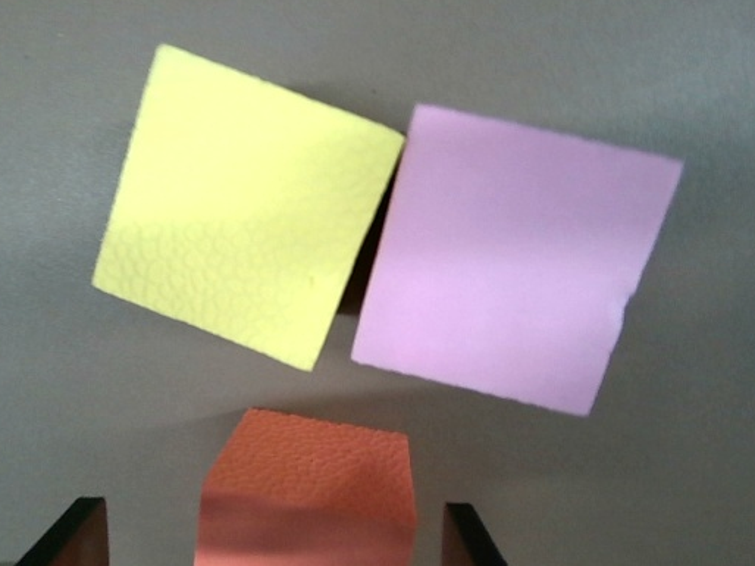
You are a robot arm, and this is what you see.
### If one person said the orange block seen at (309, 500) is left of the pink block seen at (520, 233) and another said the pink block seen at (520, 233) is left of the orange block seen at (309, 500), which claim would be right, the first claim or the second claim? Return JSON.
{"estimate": "the first claim"}

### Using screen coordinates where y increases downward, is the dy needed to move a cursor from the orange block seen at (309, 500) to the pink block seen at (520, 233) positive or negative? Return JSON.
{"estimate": "negative"}

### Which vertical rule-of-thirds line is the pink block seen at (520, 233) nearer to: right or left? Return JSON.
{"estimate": "right"}

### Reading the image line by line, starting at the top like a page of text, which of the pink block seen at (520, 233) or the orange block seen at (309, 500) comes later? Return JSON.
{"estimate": "the orange block"}

